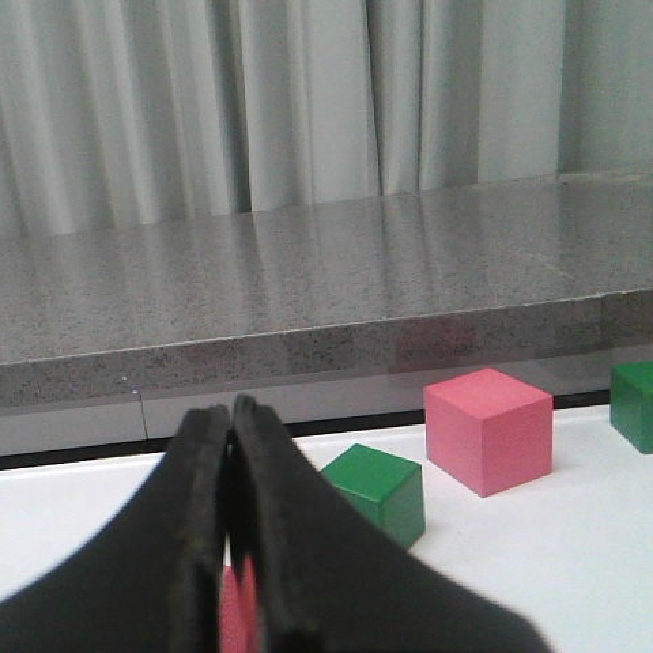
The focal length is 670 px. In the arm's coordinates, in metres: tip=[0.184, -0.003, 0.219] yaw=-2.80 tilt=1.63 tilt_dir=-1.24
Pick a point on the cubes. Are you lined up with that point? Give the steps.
Cubes: pixel (486, 427)
Going straight down, the gripper lands: below the picture
Offset right in the picture: about 0.166 m
Offset up in the picture: about 0.294 m
Picture right, in the arm's axes = (cos(yaw), sin(yaw)) = (cos(-2.80), sin(-2.80)) = (-0.942, -0.335)
Picture up, in the arm's axes = (-sin(yaw), cos(yaw)) = (0.335, -0.942)
Move = offset right * picture right + offset up * picture up = 0.166 * (-0.942, -0.335) + 0.294 * (0.335, -0.942) = (-0.058, -0.333) m
Target = tip + move = (0.184, -0.003) + (-0.058, -0.333) = (0.126, -0.336) m
Length of the move = sqrt((-0.058)^2 + (-0.333)^2) = 0.338 m
Lined up (within 0.02 m)? 0.338 >= 0.02, so no
